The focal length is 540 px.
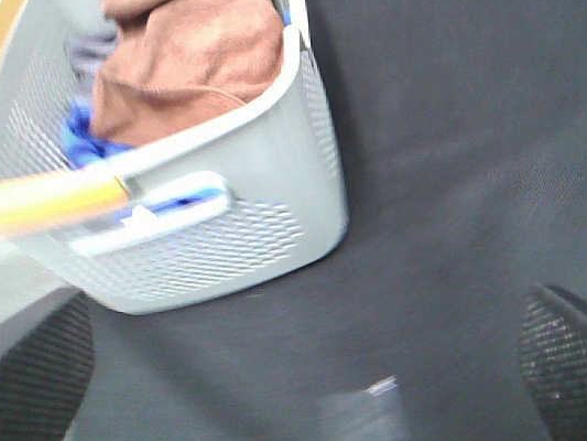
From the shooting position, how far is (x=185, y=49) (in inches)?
20.63

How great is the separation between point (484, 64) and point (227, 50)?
0.826 feet

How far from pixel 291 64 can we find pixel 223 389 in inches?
10.15

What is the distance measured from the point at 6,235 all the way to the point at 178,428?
192 mm

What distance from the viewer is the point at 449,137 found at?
1.608 feet

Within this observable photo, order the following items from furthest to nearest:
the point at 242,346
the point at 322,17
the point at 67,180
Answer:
the point at 322,17
the point at 242,346
the point at 67,180

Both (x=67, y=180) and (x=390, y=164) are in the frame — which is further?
(x=390, y=164)

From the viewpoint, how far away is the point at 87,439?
45.0 cm

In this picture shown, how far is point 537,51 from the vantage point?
20.22 inches

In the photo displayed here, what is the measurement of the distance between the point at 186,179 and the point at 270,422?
0.196m

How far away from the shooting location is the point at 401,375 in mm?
396

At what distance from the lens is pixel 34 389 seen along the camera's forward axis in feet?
0.329

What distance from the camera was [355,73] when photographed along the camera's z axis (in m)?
0.573

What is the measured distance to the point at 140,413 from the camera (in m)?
0.447

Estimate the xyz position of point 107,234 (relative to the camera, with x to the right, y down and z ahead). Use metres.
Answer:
(-0.126, 0.009, 0.376)

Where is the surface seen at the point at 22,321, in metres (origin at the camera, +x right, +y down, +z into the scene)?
(-0.048, 0.018, 0.100)

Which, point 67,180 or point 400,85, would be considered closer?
point 67,180

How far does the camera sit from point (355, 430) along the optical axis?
388 mm

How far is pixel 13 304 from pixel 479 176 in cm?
45.4

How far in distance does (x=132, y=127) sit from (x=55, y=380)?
0.447 m

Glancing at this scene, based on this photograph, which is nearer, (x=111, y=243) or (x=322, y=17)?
(x=111, y=243)

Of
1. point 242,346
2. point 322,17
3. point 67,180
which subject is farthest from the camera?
point 322,17

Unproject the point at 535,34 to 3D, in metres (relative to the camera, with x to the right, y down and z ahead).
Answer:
(0.240, -0.184, 0.526)
